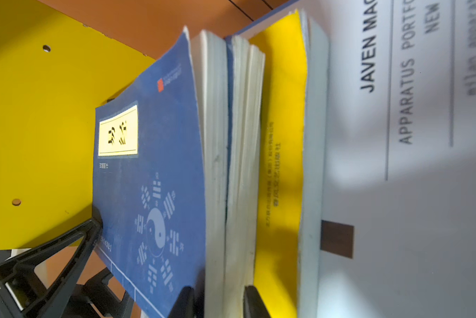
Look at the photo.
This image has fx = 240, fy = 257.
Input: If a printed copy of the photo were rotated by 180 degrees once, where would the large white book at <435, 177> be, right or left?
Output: left
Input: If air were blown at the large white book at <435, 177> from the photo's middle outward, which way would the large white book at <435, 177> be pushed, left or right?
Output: right
